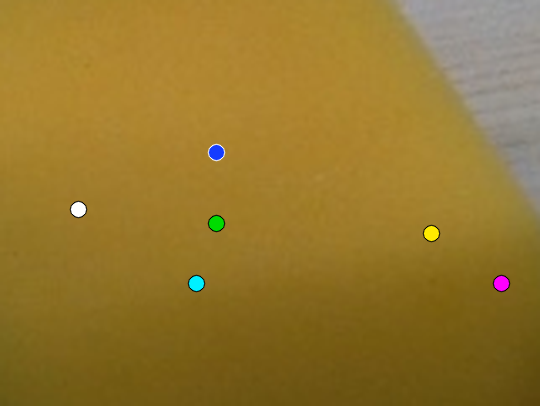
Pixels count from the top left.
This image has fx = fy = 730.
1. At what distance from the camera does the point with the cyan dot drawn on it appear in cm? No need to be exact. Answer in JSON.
{"estimate_cm": 9}
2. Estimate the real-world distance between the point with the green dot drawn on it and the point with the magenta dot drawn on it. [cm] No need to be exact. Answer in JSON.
{"estimate_cm": 4}
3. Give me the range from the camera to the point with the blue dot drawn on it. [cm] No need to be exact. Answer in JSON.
{"estimate_cm": 9}
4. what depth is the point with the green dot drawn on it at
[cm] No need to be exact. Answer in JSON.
{"estimate_cm": 9}
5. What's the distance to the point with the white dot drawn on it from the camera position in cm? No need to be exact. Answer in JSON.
{"estimate_cm": 9}
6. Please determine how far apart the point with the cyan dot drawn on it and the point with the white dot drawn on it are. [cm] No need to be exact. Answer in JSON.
{"estimate_cm": 2}
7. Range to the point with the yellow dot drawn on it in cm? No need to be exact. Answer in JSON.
{"estimate_cm": 10}
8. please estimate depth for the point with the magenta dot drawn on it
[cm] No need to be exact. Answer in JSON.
{"estimate_cm": 10}
